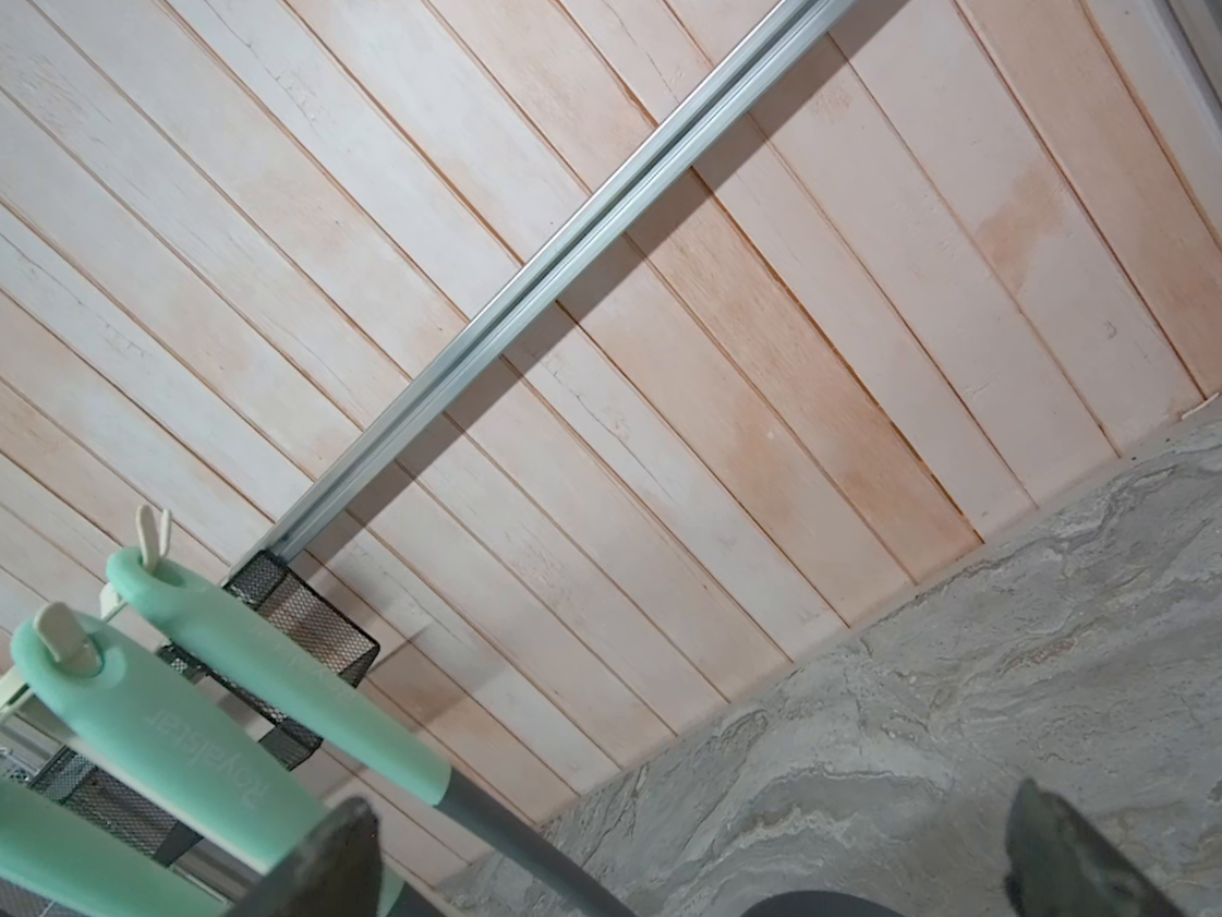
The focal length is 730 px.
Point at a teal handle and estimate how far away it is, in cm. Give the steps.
Position in the image: (183, 605)
Opposite edges: (112, 555), (446, 789)
Size in pixels = √((446 − 112)² + (789 − 555)²) = 408 px
True size ≈ 10.9 cm
Distance = focal length × true size ÷ size in pixels = 730 × 10.9 ÷ 408 = 19.5 cm
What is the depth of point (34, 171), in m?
0.56
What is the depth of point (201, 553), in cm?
70.5
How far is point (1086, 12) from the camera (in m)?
0.44
